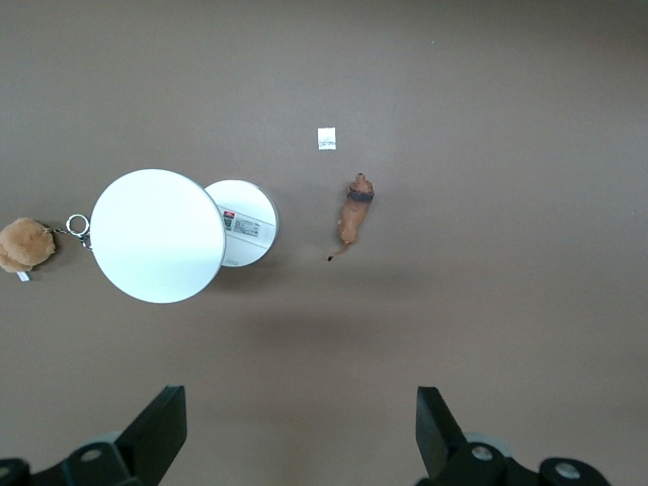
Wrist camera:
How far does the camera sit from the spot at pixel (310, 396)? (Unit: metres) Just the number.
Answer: 0.600
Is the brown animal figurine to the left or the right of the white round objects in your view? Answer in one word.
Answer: Right
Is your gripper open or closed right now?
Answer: Wide open
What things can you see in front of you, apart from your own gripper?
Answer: Two white round objects, a fluffy keychain, an animal figurine, a small white tag
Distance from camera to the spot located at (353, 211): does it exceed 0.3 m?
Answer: yes
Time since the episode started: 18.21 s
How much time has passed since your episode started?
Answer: 18.21 s
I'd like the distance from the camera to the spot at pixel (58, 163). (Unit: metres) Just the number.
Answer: 0.538
